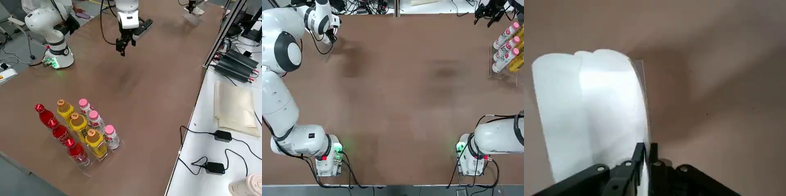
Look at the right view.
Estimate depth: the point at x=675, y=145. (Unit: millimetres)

Close to 255mm.

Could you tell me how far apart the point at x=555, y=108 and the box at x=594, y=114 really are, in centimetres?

Approximately 4.4cm.

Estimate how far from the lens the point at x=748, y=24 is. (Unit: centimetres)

Roughly 19.1cm.

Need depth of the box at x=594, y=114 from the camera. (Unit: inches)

Estimated at 7.8in.

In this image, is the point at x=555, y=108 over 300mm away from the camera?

no

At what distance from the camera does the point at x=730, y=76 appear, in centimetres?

The depth is 20.9cm.

